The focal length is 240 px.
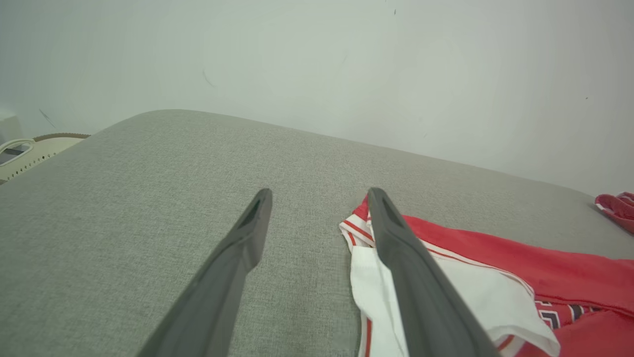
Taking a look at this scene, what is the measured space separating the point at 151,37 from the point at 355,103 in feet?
1.593

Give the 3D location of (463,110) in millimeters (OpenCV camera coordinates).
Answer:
(370, -198, 593)

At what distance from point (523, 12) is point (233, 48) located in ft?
2.097

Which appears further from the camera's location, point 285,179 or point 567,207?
point 567,207

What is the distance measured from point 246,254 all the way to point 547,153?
88.7 cm

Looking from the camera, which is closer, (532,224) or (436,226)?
(436,226)

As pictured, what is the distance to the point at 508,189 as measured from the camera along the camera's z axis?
40.3 cm

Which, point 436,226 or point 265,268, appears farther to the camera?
point 436,226

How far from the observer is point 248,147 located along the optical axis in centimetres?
33.2

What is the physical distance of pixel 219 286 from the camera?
6.5 cm

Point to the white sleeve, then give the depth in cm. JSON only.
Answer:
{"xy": [475, 292], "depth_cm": 19.2}

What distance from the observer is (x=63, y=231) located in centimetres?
18.0

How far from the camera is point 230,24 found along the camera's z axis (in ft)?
1.652

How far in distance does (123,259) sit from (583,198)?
753mm

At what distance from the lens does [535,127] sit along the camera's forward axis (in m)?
0.609

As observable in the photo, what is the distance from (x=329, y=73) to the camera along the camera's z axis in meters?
0.554

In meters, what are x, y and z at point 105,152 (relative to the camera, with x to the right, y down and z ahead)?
(-0.252, -0.044, 0.277)

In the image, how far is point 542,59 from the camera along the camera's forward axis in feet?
1.731
